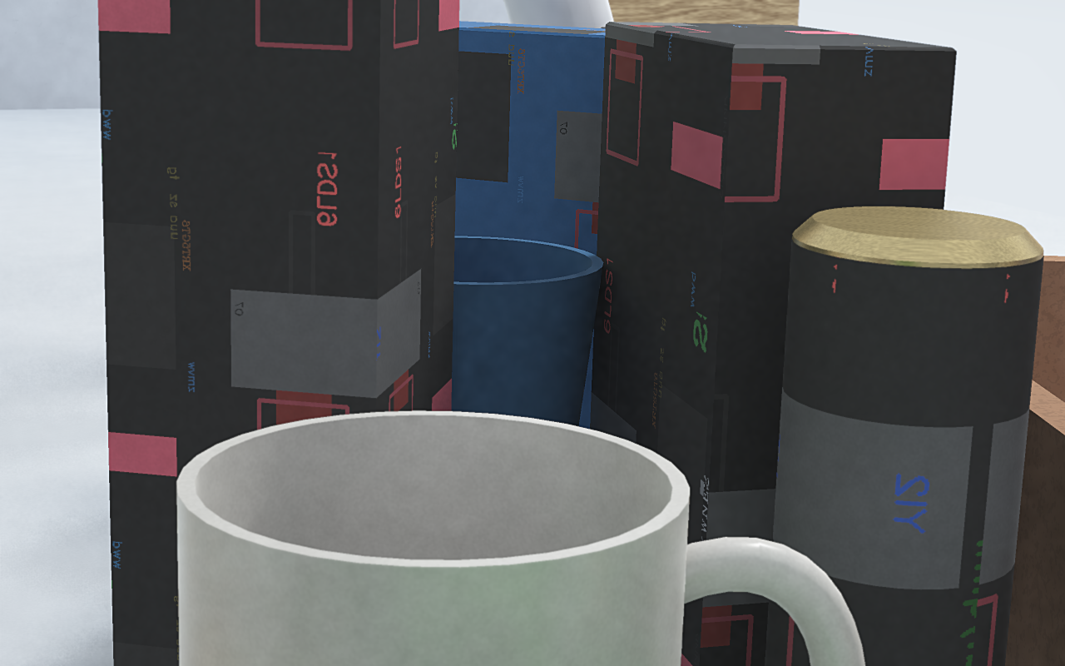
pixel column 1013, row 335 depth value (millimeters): 364
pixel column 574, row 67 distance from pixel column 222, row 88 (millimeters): 195
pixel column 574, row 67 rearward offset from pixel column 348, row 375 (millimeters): 167
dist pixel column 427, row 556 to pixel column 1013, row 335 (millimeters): 129
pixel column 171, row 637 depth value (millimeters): 407
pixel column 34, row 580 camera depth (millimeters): 525
